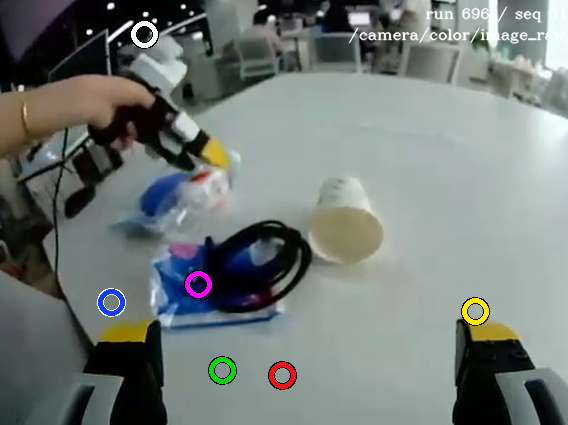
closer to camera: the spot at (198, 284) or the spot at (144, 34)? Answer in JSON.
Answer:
{"result": "spot at (198, 284)"}
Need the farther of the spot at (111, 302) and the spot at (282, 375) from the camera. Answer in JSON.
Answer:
{"result": "spot at (111, 302)"}
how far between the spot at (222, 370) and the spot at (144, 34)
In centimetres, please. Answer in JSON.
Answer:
{"result_cm": 632.0}
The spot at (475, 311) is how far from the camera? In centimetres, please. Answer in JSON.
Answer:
{"result_cm": 17.3}
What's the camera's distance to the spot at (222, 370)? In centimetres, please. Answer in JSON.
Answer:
{"result_cm": 18.3}
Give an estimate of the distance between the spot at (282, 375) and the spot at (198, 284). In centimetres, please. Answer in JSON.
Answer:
{"result_cm": 11.9}
